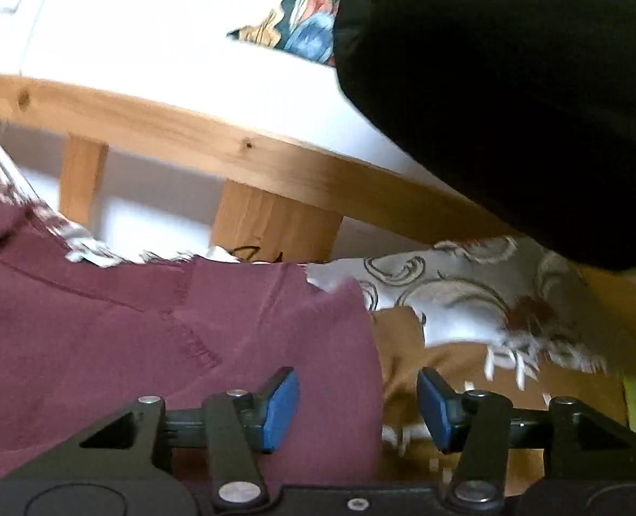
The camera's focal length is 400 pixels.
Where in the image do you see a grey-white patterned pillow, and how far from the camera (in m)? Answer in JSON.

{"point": [462, 296], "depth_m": 0.247}

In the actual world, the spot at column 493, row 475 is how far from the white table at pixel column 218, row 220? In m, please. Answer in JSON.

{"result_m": null}

